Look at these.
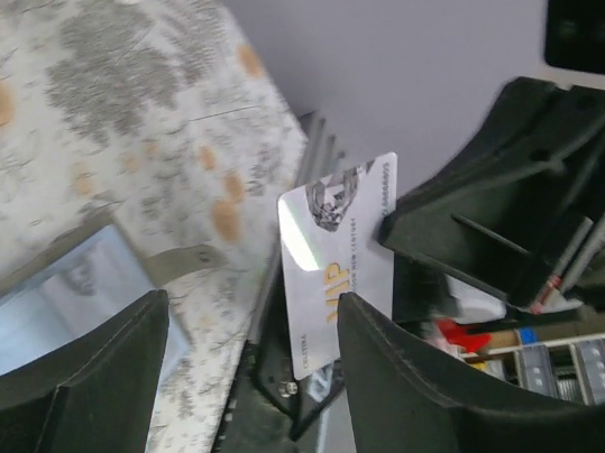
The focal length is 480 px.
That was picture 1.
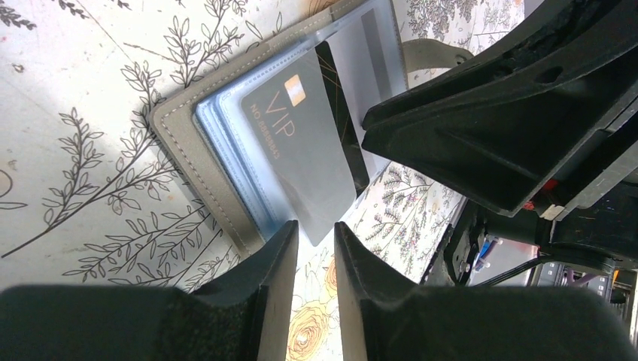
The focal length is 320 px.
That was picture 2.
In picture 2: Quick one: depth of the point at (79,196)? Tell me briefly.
Depth: 9.7 cm.
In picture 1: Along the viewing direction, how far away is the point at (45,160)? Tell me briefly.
Somewhere near 26.6 cm.
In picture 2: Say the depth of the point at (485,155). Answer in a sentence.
It's roughly 14.9 cm from the lens.
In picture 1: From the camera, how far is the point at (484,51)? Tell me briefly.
Around 58.6 cm.
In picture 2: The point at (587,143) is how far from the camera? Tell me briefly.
Somewhere near 13.4 cm.
